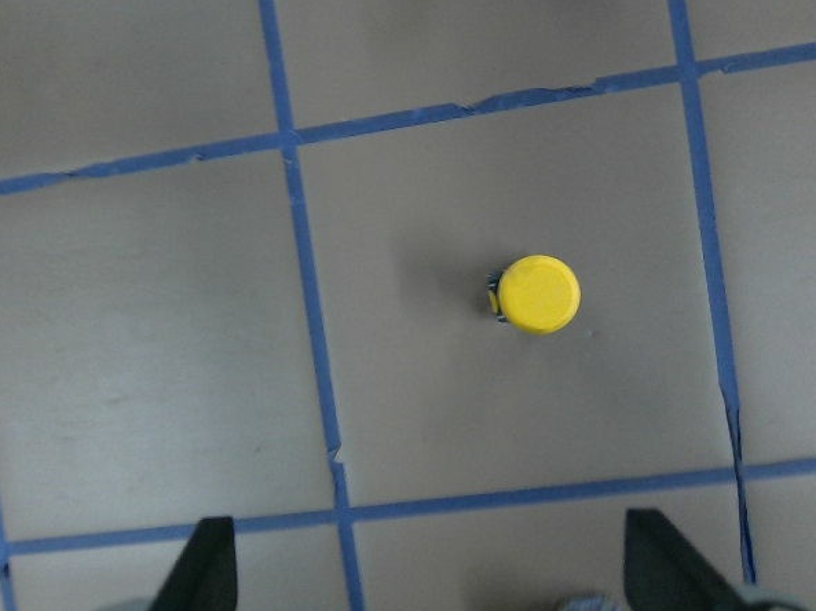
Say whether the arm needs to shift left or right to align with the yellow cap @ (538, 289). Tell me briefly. With the gripper as reference, the yellow cap @ (538, 289) sits to the right.
